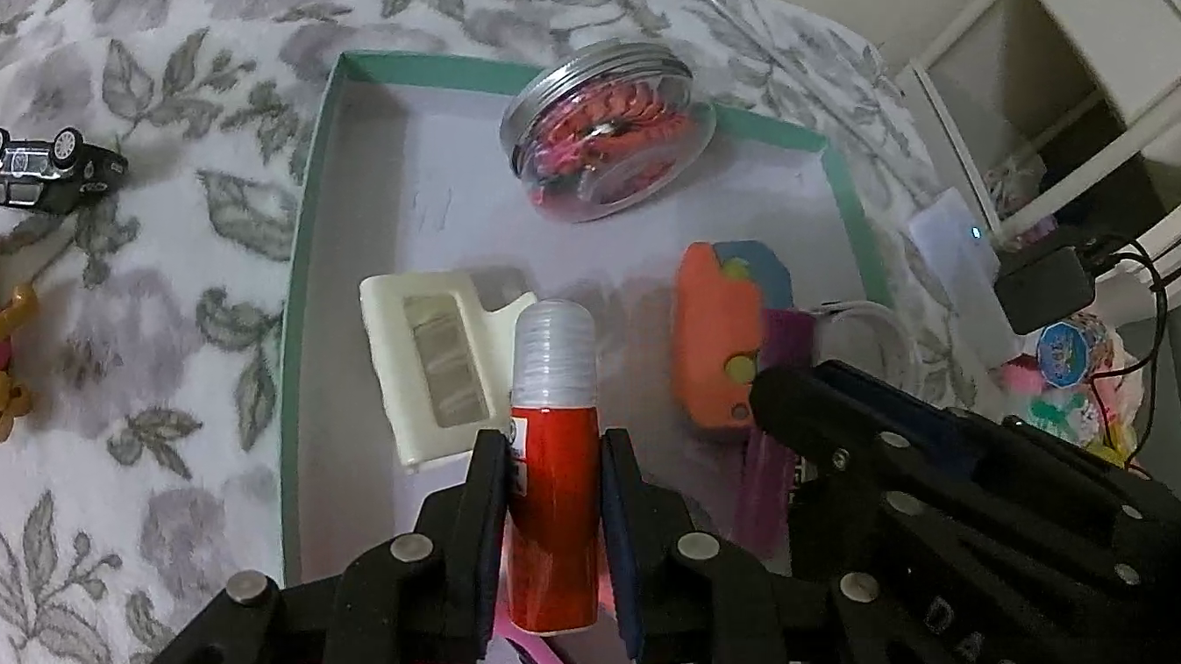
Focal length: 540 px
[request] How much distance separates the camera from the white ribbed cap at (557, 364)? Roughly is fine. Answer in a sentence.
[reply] In camera coordinates, the white ribbed cap at (557, 364) has a depth of 12 cm.
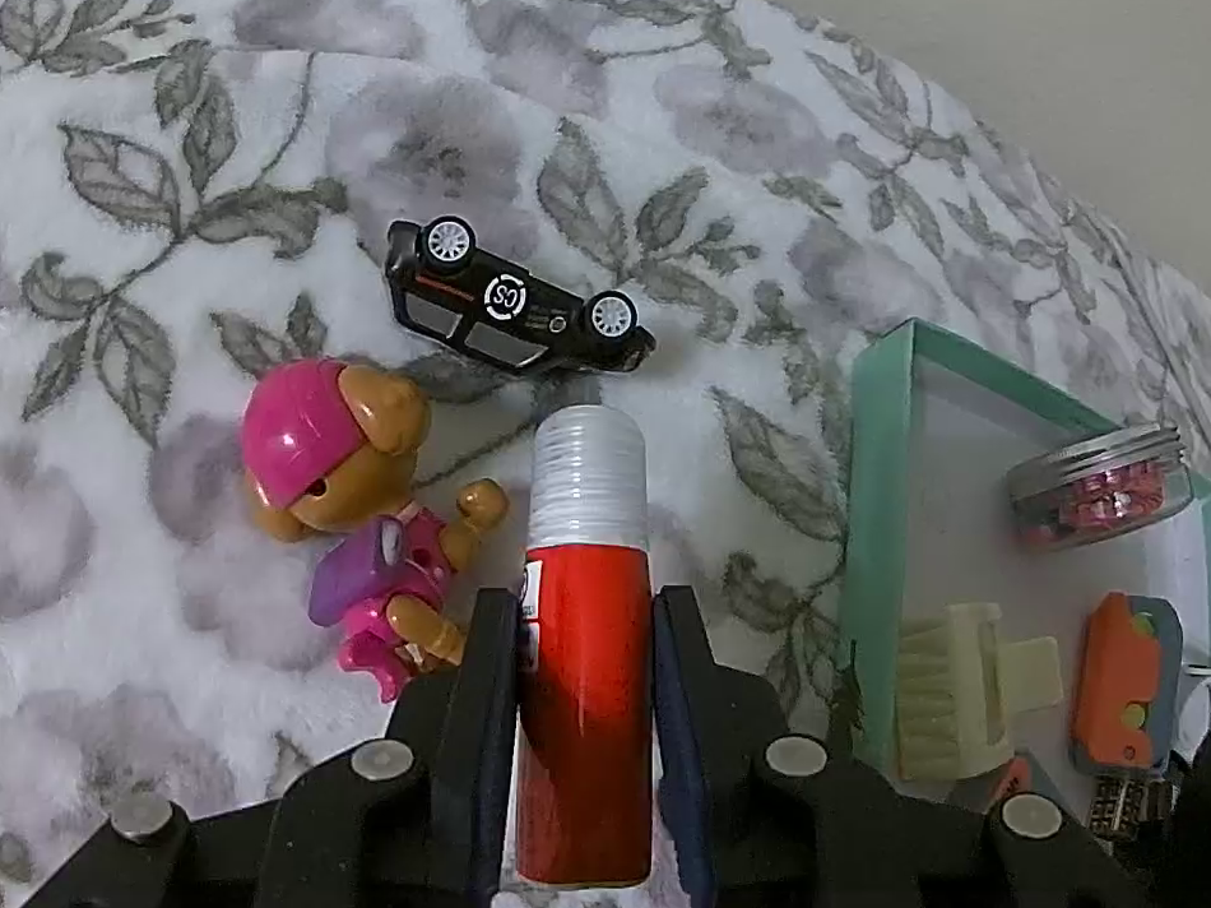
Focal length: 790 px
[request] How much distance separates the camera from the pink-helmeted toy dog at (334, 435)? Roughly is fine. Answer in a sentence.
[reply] In camera coordinates, the pink-helmeted toy dog at (334, 435) has a depth of 16 cm.
